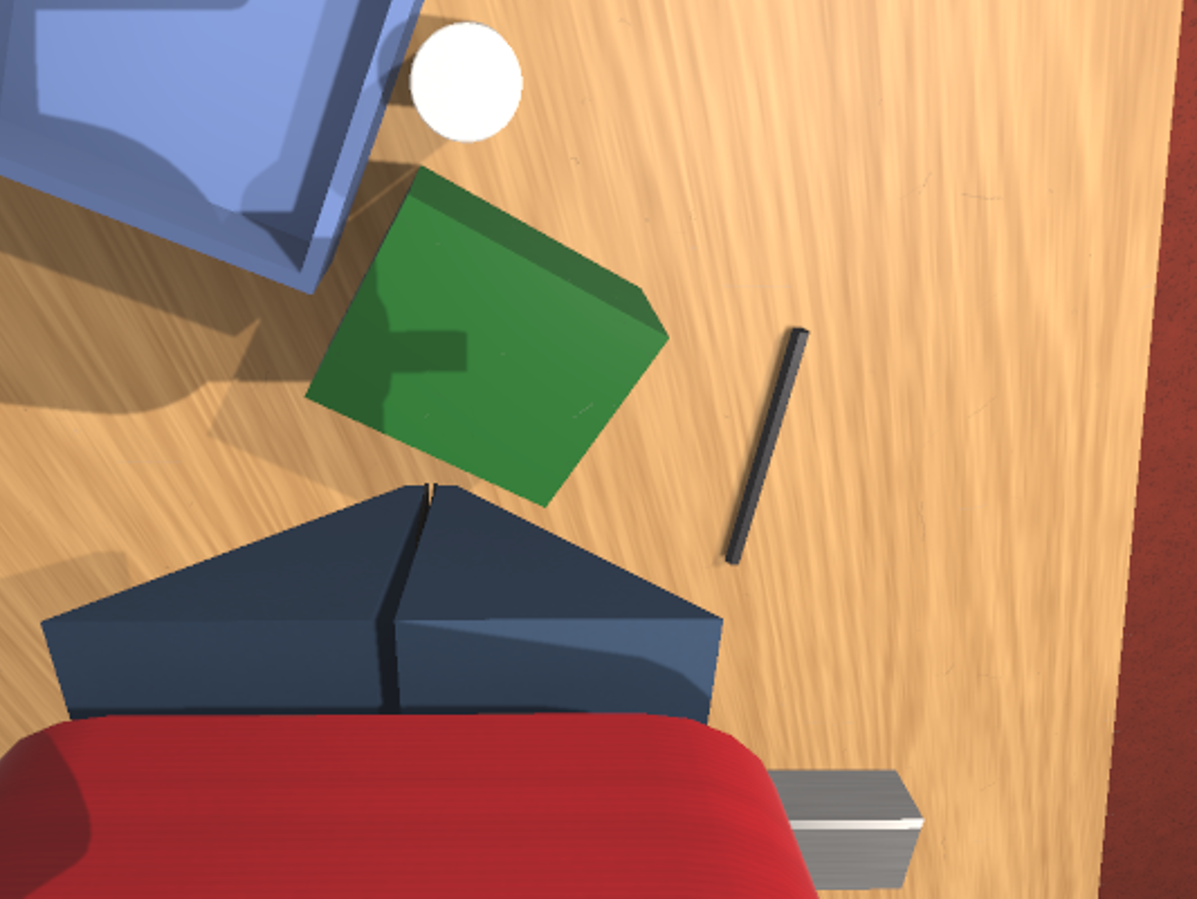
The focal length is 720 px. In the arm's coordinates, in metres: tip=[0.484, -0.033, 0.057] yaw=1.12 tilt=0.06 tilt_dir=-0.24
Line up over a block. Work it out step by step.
Block: pixel (486, 342)
Going straight down, the gripper lands at: (448, 372)
Offset right in the image ≈ 0.009 m
Offset up in the image ≈ 0.007 m
Image right, in the arm's axes = (cos(yaw), sin(yaw)) = (cos(1.12), sin(1.12)) = (0.436, 0.900)
Image up, in the arm's axes = (-sin(yaw), cos(yaw)) = (-0.900, 0.436)
Move = offset right × image right + offset up × image up = 0.009 × (0.436, 0.900) + 0.007 × (-0.900, 0.436) = (-0.002, 0.011) m
Goal = tip + move = (0.484, -0.033) + (-0.002, 0.011) = (0.482, -0.022) m
Length of the move = √((-0.002)² + 0.011²) = 0.011 m
Lined up before the move (within 0.02 m)? 0.011 < 0.02, so yes
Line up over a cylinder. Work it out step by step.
Cylinder: pixel (465, 82)
Going straight down, the gripper lands at: (448, 372)
Offset right in the image ≈ 0.006 m
Offset up in the image ≈ 0.064 m
Image right, in the arm's axes = (cos(yaw), sin(yaw)) = (cos(1.12), sin(1.12)) = (0.436, 0.900)
Image up, in the arm's axes = (-sin(yaw), cos(yaw)) = (-0.900, 0.436)
Move = offset right × image right + offset up × image up = 0.006 × (0.436, 0.900) + 0.064 × (-0.900, 0.436) = (-0.055, 0.033) m
Goal = tip + move = (0.484, -0.033) + (-0.055, 0.033) = (0.429, 0.000) m
Length of the move = √((-0.055)² + 0.033²) = 0.064 m
Lined up before the move (within 0.02 m)? 0.064 ≥ 0.02, so no
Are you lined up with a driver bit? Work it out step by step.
Driver bit: pixel (766, 443)
Going straight down, the gripper lands at: (448, 372)
Offset right in the image ≈ 0.090 m
Offset up in the image ≈ -0.040 m
Image right, in the arm's axes = (cos(yaw), sin(yaw)) = (cos(1.12), sin(1.12)) = (0.436, 0.900)
Image up, in the arm's axes = (-sin(yaw), cos(yaw)) = (-0.900, 0.436)
Move = offset right × image right + offset up × image up = 0.090 × (0.436, 0.900) + (-0.040) × (-0.900, 0.436) = (0.075, 0.064) m
Goal = tip + move = (0.484, -0.033) + (0.075, 0.064) = (0.559, 0.031) m
Length of the move = √(0.075² + 0.064²) = 0.099 m
Lined up (within 0.02 m)? 0.099 ≥ 0.02, so no
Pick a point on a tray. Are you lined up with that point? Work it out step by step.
Tray: pixel (183, 16)
Going straight down, the gripper lands at: (448, 372)
Offset right in the image ≈ -0.058 m
Offset up in the image ≈ 0.074 m
Image right, in the arm's axes = (cos(yaw), sin(yaw)) = (cos(1.12), sin(1.12)) = (0.436, 0.900)
Image up, in the arm's axes = (-sin(yaw), cos(yaw)) = (-0.900, 0.436)
Move = offset right × image right + offset up × image up = -0.058 × (0.436, 0.900) + 0.074 × (-0.900, 0.436) = (-0.092, -0.020) m
Goal = tip + move = (0.484, -0.033) + (-0.092, -0.020) = (0.392, -0.053) m
Length of the move = √((-0.092)² + (-0.020)²) = 0.094 m
Lined up (within 0.02 m)? 0.094 ≥ 0.02, so no
